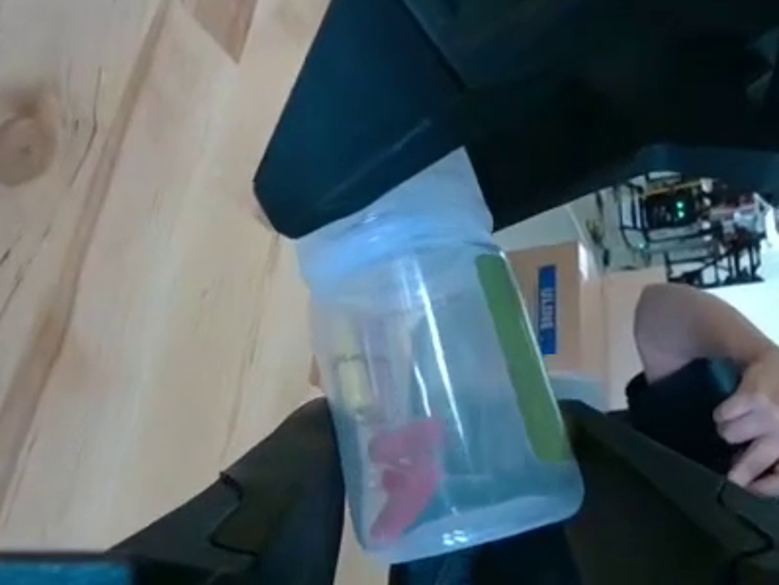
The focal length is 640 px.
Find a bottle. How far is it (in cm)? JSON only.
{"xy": [462, 478], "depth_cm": 8.5}
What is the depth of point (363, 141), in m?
0.09
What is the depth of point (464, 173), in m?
0.11
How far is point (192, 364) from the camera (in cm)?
25.2
